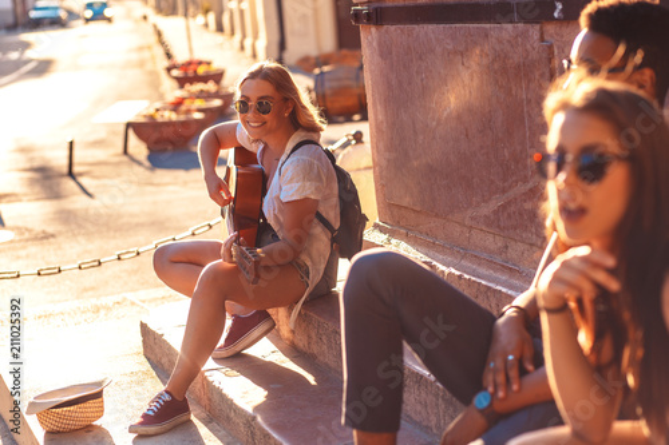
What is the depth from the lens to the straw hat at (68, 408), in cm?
397.7
